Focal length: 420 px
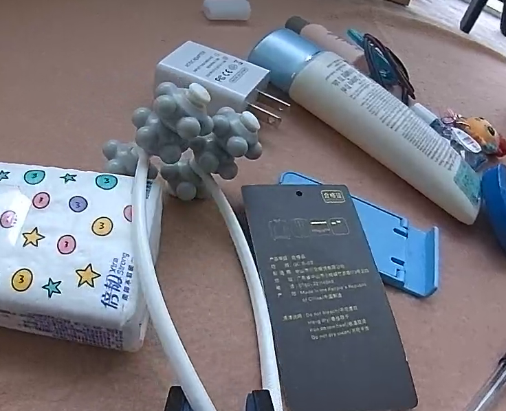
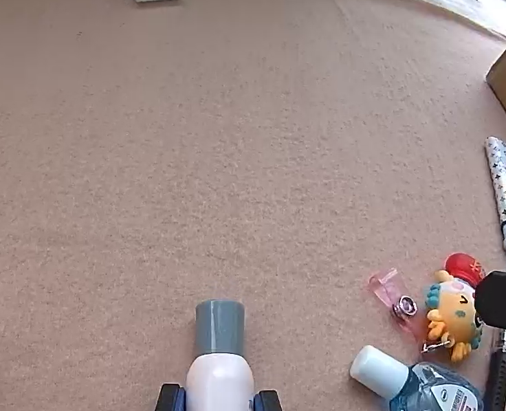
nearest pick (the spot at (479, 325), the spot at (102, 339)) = spot at (102, 339)
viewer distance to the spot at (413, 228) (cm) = 18
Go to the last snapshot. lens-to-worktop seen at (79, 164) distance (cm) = 15
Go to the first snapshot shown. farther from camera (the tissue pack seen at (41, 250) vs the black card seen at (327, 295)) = black card
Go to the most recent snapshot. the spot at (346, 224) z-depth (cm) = 17
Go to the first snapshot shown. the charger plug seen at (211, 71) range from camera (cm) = 19
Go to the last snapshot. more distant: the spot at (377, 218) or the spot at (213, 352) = spot at (377, 218)
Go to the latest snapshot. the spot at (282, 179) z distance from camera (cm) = 18
